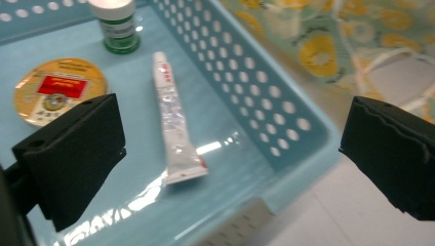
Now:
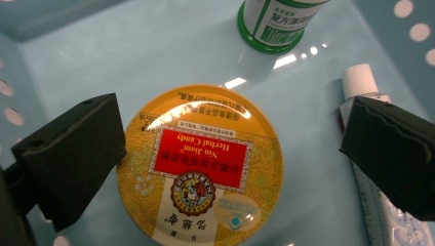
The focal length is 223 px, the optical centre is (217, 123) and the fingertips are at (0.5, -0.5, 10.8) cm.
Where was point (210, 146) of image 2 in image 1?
[69, 82]
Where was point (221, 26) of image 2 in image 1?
[92, 44]
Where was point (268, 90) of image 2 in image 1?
[118, 70]
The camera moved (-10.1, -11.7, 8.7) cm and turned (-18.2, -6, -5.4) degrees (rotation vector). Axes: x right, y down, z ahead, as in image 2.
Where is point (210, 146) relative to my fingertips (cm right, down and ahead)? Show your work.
Same point in image 1: (69, 82)
Lens distortion: small
With the camera's turn undone = (69, 82) rotated by (18.2, 6, 5.4) degrees = (93, -7)
Parallax in y = -7 − 146 = -153 px
Pixels from centre = -7 − 123 = -130 px
Depth = (focal length × move down − pixels from centre × move ahead) / parallax = (223 × (-11.7) − (-130) × 8.7) / (-153) = (-2609.1 − (-1131)) / (-153) = -1478.1 / (-153) = 9.7 cm
Right of the camera = (x − centre x) × depth / focal length = (210 − 217) × 9.7 / 223 = -0.3 cm
Down from the camera = (y − centre y) × depth / focal length = (146 − 123) × 9.7 / 223 = 1.0 cm
From the fingertips = (right, down, depth) − fingertips = (-0.3, 1.0, 9.7) − (0.5, -0.5, 10.8) = (-0.8, 1.5, -1.1) cm
Would closing now pinch that exact spot? maybe
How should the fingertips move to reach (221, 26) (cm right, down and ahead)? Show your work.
Same point in image 1: (92, 44)
Lens distortion: small
With the camera's turn undone = (92, 44) rotated by (18.2, 6, 5.4) degrees = (113, -55)
Parallax in x = 113 − 221 = -108 px
Pixels from centre = 113 − 217 = -104 px
Depth = (focal length × move right − pixels from centre × move ahead) / parallax = (223 × (-10.1) − (-104) × 8.7) / (-108) = (-2252.3 − (-904.8)) / (-108) = -1347.5 / (-108) = 12.5 cm
Right of the camera = (x − centre x) × depth / focal length = (221 − 217) × 12.5 / 223 = 0.2 cm
Down from the camera = (y − centre y) × depth / focal length = (26 − 123) × 12.5 / 223 = -5.4 cm
From the fingertips = (right, down, depth) − fingertips = (0.2, -5.4, 12.5) − (0.5, -0.5, 10.8) = (-0.3, -4.9, 1.7) cm
Would closing now pinch that exact spot? no
